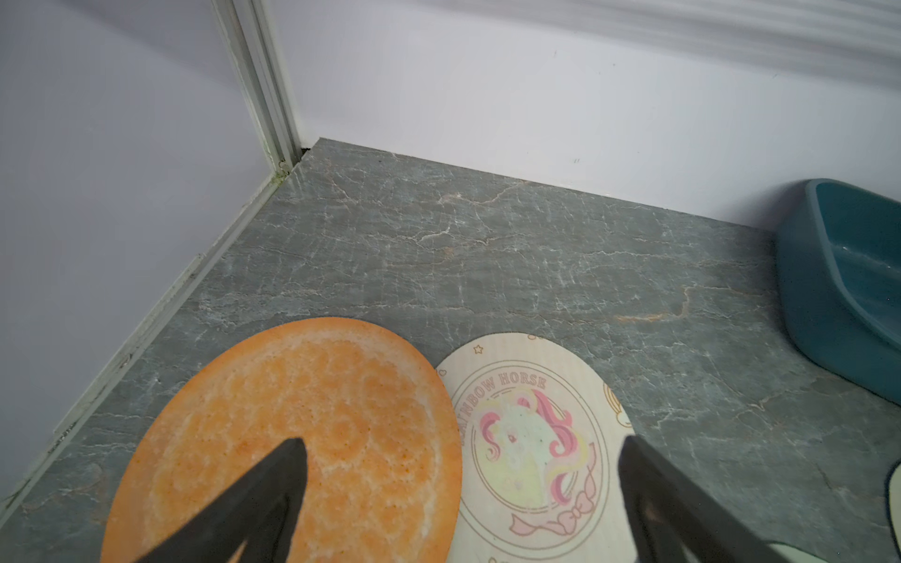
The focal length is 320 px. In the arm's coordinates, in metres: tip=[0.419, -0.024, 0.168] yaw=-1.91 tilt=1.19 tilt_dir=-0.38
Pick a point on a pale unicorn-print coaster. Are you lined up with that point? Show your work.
Pale unicorn-print coaster: at (542, 419)
Where the gripper would land, going straight down: (427, 517)
Error right in the picture ≈ 0.088 m
Error up in the picture ≈ 0.062 m
Picture right, in the arm's axes = (cos(yaw), sin(yaw)) = (cos(-1.91), sin(-1.91)) = (-0.333, -0.943)
Picture up, in the arm's axes = (-sin(yaw), cos(yaw)) = (0.943, -0.333)
Move = error right × picture right + error up × picture up = 0.088 × (-0.333, -0.943) + 0.062 × (0.943, -0.333) = (0.029, -0.104) m
Target = tip + move = (0.419, -0.024) + (0.029, -0.104) = (0.448, -0.128) m
Length of the move = √(0.029² + (-0.104)²) = 0.108 m
Lined up (within 0.02 m)? 0.108 ≥ 0.02, so no
